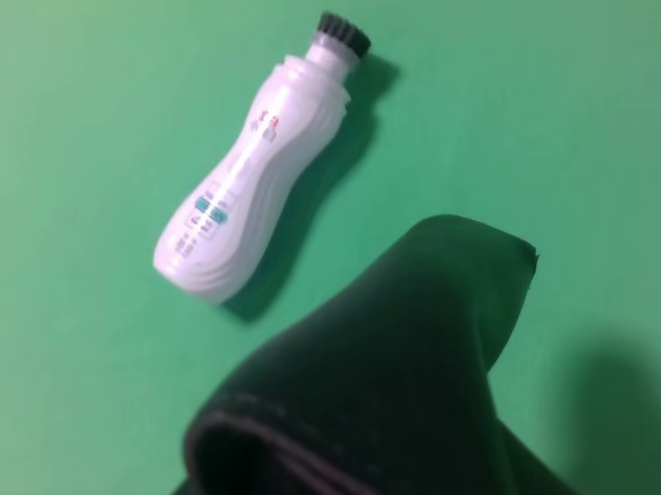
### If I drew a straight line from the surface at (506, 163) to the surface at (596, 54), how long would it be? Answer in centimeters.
6.2

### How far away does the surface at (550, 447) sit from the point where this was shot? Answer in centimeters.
27.2

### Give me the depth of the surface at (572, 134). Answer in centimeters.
30.5

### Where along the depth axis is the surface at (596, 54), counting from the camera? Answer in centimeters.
31.1

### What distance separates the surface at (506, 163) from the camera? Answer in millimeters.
311

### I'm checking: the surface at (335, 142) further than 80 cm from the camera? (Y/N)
N

